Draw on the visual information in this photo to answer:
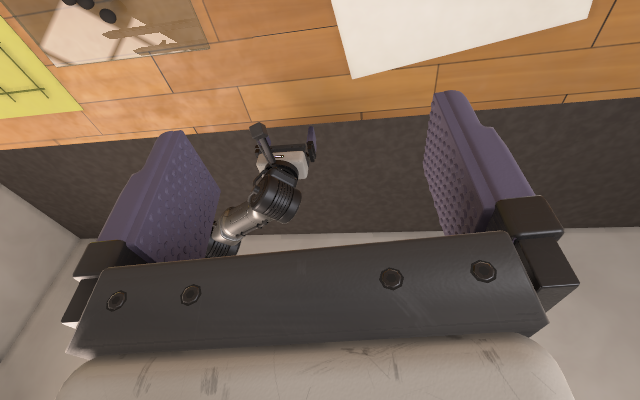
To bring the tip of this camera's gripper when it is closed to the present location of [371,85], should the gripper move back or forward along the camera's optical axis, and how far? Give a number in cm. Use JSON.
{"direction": "forward", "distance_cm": 41.2}

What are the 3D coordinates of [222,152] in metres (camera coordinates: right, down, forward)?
(-0.550, -0.268, 1.734)

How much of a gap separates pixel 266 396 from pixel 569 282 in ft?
0.21

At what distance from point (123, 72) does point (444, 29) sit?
1.809 ft

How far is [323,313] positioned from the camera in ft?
0.20

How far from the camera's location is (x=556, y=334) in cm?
167.9

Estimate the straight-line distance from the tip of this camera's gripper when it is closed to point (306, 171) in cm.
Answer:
49.4

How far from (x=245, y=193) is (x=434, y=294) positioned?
2020mm

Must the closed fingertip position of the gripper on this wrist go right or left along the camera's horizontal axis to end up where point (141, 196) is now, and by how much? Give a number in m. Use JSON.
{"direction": "left", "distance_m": 0.053}

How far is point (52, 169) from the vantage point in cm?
196.7

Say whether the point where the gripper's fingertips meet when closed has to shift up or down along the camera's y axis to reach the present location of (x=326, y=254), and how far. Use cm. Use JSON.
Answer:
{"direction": "down", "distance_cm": 3.4}

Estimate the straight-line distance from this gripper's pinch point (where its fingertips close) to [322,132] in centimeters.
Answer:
147.5

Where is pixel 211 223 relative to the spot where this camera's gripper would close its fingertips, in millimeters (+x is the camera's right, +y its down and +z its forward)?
(-44, 32, 6)

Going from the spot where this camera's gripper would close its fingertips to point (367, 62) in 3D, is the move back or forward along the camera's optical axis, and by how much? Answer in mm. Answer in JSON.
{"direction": "forward", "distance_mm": 377}

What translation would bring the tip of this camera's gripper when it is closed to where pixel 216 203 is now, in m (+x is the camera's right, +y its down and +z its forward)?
(-0.044, 0.023, 0.013)

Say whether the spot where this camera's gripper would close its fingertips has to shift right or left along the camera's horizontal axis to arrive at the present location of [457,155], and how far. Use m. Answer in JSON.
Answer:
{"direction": "right", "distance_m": 0.045}

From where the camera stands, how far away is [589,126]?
1.42 meters

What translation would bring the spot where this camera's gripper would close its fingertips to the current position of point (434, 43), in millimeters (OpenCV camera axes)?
(181, -220, 346)

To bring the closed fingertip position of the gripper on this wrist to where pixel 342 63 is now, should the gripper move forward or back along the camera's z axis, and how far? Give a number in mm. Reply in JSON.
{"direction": "forward", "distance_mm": 385}

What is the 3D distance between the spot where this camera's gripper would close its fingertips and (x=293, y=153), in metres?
0.48
